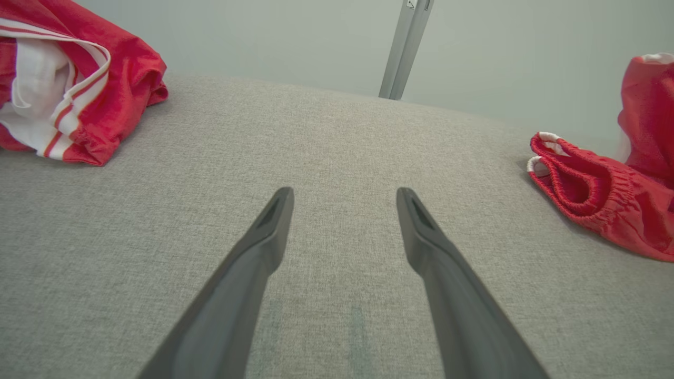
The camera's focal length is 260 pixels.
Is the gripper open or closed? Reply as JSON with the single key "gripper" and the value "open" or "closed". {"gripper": "open"}
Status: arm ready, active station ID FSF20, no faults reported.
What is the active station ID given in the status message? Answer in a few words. Station ID FSF20
How far away from the viewer does pixel (304, 112) sit in inches? Roughly is fine. Approximately 12 in.
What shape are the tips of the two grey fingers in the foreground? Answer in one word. Rounded
Please tell me the depth of the metal post seen at (405, 47) as seen from the camera. Answer in inches. Roughly is fine. Somewhere near 26 in.
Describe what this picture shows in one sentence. Two grey gripper fingers reach over a grey fabric-like surface, with red and white cloth items lying at the left and right, and a metal post in front of a pale wall behind.
From this vantage point, how far off is pixel (133, 66) in inches? Roughly is fine. Close to 9 in.
